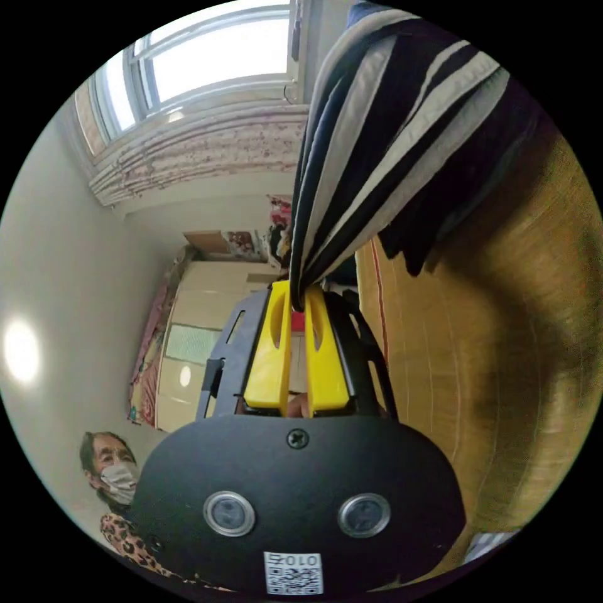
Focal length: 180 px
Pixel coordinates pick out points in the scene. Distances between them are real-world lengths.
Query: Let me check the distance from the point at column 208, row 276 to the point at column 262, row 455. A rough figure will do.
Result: About 2.3 m.
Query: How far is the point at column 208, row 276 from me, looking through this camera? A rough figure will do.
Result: About 2.0 m.
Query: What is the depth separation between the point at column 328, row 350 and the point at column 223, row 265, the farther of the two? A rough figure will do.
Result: About 2.0 m.
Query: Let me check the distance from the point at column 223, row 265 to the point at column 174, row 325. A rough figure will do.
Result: About 1.0 m.
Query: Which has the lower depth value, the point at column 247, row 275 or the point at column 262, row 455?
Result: The point at column 262, row 455.
